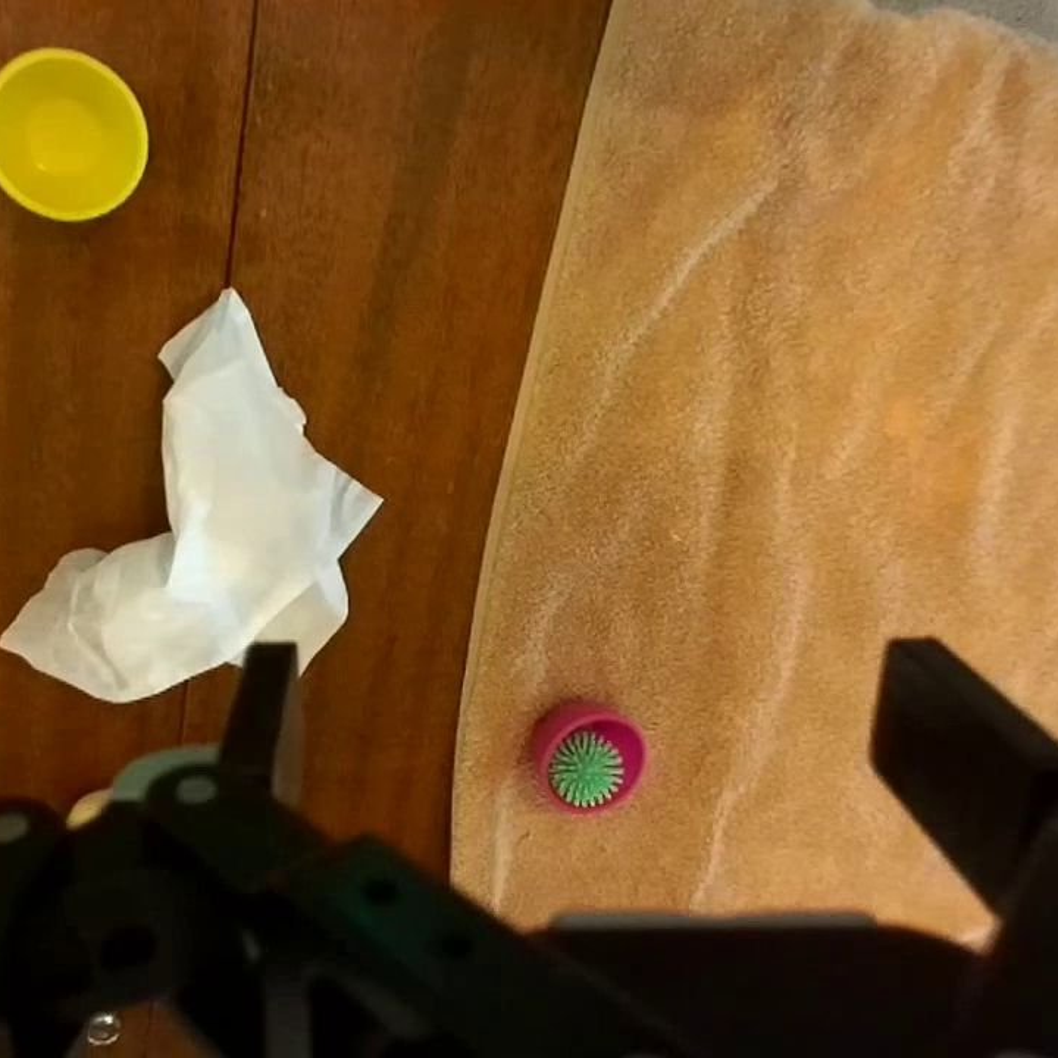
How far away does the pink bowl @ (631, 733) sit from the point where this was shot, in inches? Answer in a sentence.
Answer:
The camera is separated from the pink bowl @ (631, 733) by 21.9 in.
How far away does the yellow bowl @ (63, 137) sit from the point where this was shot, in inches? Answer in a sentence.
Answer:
The camera is separated from the yellow bowl @ (63, 137) by 16.7 in.
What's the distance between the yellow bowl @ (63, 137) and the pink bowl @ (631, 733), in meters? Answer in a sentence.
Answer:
Between the yellow bowl @ (63, 137) and the pink bowl @ (631, 733), the distance is 0.385 m.
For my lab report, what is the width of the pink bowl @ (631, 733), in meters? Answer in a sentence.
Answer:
To grasp the pink bowl @ (631, 733), the gripper must open about 0.062 m.
